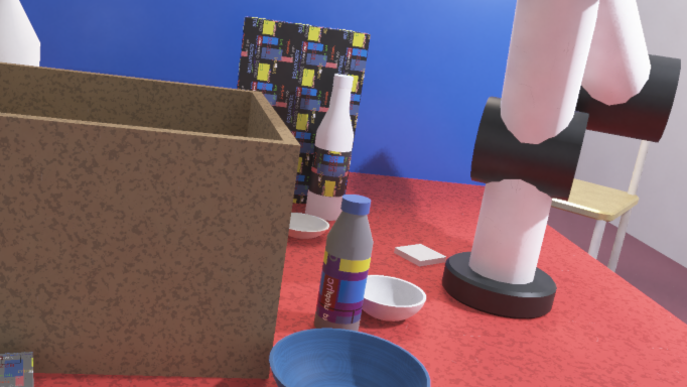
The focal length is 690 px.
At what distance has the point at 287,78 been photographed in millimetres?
1120

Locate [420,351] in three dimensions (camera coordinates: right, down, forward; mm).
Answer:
(81, 166, 731)

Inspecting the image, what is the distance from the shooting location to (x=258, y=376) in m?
0.627

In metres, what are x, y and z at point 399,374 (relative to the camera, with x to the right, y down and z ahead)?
(0.050, 0.164, 0.628)

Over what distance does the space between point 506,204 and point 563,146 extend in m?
0.097

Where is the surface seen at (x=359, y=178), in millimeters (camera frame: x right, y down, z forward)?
(32, -30, 1423)

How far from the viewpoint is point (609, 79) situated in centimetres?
82.8

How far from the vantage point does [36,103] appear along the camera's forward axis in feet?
2.575

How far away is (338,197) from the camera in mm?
1115

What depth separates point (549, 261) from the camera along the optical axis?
1.090 meters

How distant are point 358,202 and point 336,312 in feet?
0.395

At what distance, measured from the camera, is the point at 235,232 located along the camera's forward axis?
0.582 m

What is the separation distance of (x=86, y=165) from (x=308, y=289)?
0.369 meters

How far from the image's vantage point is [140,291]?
1.898 feet

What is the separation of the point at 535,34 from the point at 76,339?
1.778 feet

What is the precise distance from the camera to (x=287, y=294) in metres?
0.815
